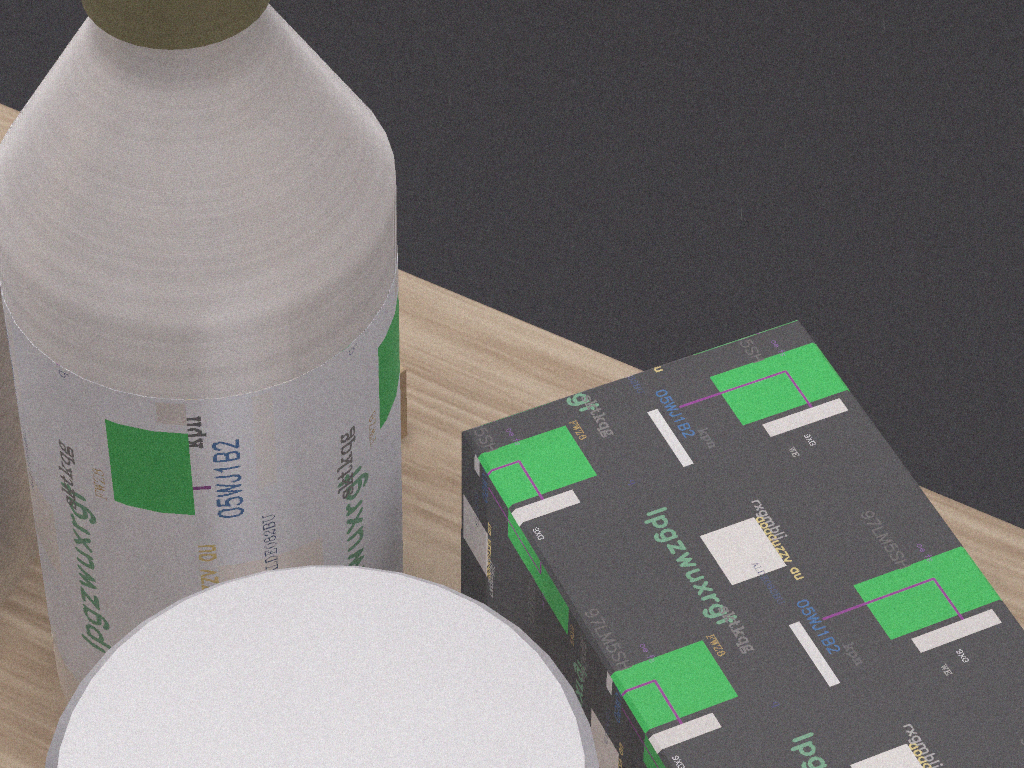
Need depth of the surface at (537, 674) from the camera. I need it in cm. No need to be exact. Answer: 43 centimetres.
Need the farther of the surface at (598, 470) and the surface at (846, 84) from the camera. Answer: The surface at (846, 84).
Camera distance of the surface at (110, 552) in cm? No need to be exact. Answer: 54 centimetres.
How far into the scene is the surface at (117, 393), counting from the camera in cm? No need to be exact. Answer: 51 centimetres.
